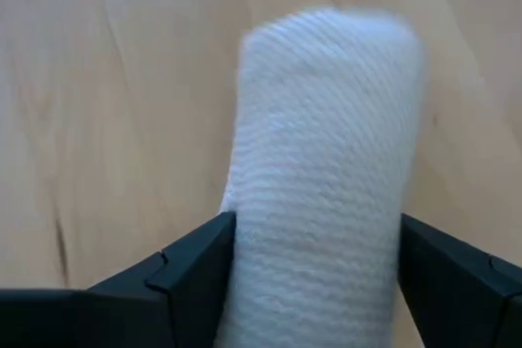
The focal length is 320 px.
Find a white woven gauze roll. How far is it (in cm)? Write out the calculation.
Pixel: (332, 80)
Edges: (230, 171), (403, 193)
Size in pixels = √((403 - 230)² + (193 - 171)²) = 174 px
True size ≈ 5.6 cm
Distance = focal length · true size / size in pixels = 320 · 5.6 / 174 = 10.3 cm
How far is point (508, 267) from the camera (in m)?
0.066
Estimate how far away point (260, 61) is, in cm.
10.4
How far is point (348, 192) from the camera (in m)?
0.092
